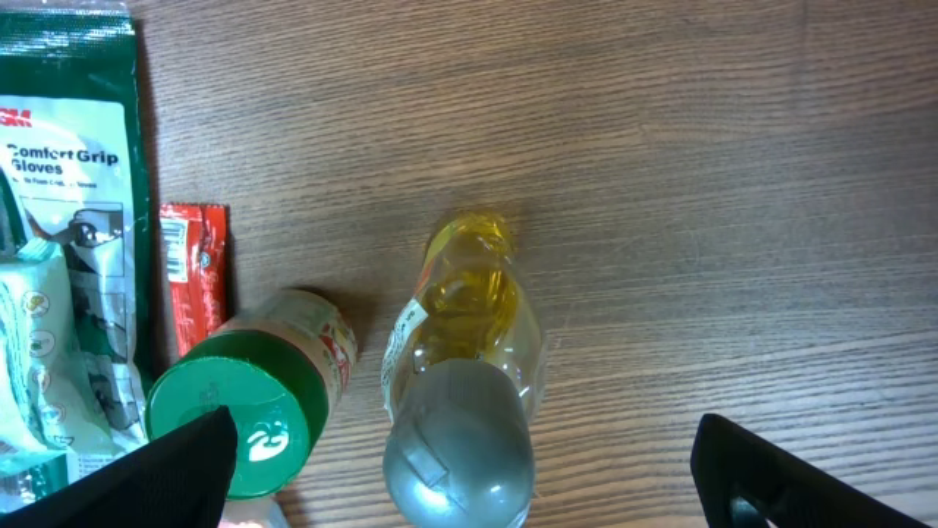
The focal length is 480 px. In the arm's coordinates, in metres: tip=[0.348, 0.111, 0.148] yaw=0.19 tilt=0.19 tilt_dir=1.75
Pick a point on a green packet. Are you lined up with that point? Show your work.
Green packet: at (74, 163)
Where the gripper would land: (463, 437)
Offset right in the image ≈ -0.188 m
Offset up in the image ≈ 0.048 m
Image right, in the arm's axes = (cos(yaw), sin(yaw)) = (cos(0.19), sin(0.19)) = (0.982, 0.189)
Image up, in the arm's axes = (-sin(yaw), cos(yaw)) = (-0.189, 0.982)
Move = offset right × image right + offset up × image up = -0.188 × (0.982, 0.189) + 0.048 × (-0.189, 0.982) = (-0.194, 0.012) m
Goal = tip + move = (0.348, 0.111) + (-0.194, 0.012) = (0.154, 0.123) m
Distance to move = √((-0.194)² + 0.012²) = 0.194 m
Lined up (within 0.02 m)? 0.194 ≥ 0.02, so no
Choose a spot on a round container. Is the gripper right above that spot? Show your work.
Round container: at (268, 367)
Where the gripper would land: (463, 437)
Offset right in the image ≈ -0.074 m
Offset up in the image ≈ -0.024 m, ignoring height (the point only appears above the landing spot because of the viewpoint)
Image right, in the arm's axes = (cos(yaw), sin(yaw)) = (cos(0.19), sin(0.19)) = (0.982, 0.189)
Image up, in the arm's axes = (-sin(yaw), cos(yaw)) = (-0.189, 0.982)
Move = offset right × image right + offset up × image up = -0.074 × (0.982, 0.189) + (-0.024) × (-0.189, 0.982) = (-0.068, -0.038) m
Goal = tip + move = (0.348, 0.111) + (-0.068, -0.038) = (0.280, 0.073) m
Distance to move = √((-0.068)² + (-0.038)²) = 0.078 m
Lined up (within 0.02 m)? 0.078 ≥ 0.02, so no
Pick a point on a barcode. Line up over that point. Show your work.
Barcode: at (173, 226)
Where the gripper would land: (463, 437)
Offset right in the image ≈ -0.150 m
Offset up in the image ≈ 0.017 m
Image right, in the arm's axes = (cos(yaw), sin(yaw)) = (cos(0.19), sin(0.19)) = (0.982, 0.189)
Image up, in the arm's axes = (-sin(yaw), cos(yaw)) = (-0.189, 0.982)
Move = offset right × image right + offset up × image up = -0.150 × (0.982, 0.189) + 0.017 × (-0.189, 0.982) = (-0.151, -0.012) m
Goal = tip + move = (0.348, 0.111) + (-0.151, -0.012) = (0.197, 0.099) m
Distance to move = √((-0.151)² + (-0.012)²) = 0.151 m
Lined up to begin with (within 0.02 m)? 0.151 ≥ 0.02, so no
